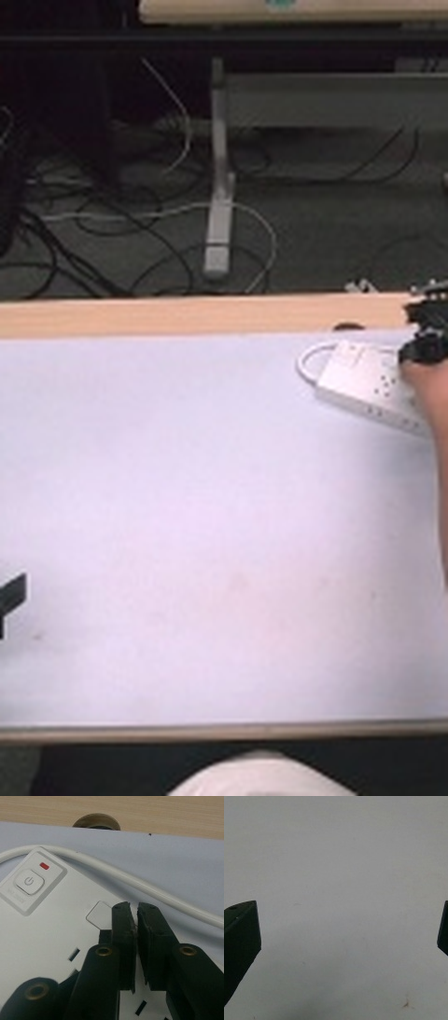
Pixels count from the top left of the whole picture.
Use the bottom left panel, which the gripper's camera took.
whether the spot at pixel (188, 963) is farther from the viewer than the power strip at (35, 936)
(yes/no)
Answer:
no
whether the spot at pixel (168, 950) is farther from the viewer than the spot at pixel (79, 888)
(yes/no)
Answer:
no
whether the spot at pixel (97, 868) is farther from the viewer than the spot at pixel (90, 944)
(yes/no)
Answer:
yes
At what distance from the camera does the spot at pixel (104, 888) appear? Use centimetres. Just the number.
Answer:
12.4
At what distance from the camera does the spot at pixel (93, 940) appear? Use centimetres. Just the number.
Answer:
11.3
